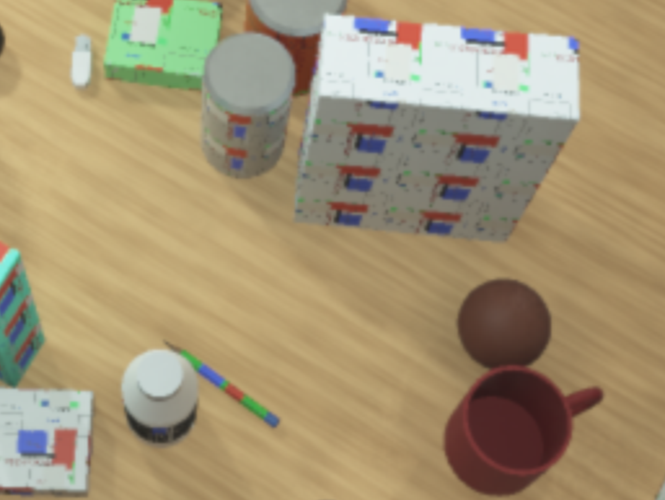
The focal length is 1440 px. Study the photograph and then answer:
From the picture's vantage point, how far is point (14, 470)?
991 millimetres

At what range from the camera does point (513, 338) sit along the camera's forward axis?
40.34 inches

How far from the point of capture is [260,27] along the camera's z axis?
1.051m

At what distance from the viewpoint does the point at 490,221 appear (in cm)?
107.5

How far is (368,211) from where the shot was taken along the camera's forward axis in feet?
3.516

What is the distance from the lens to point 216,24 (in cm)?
112.3

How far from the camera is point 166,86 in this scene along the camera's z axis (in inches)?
44.50

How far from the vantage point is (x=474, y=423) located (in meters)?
1.061
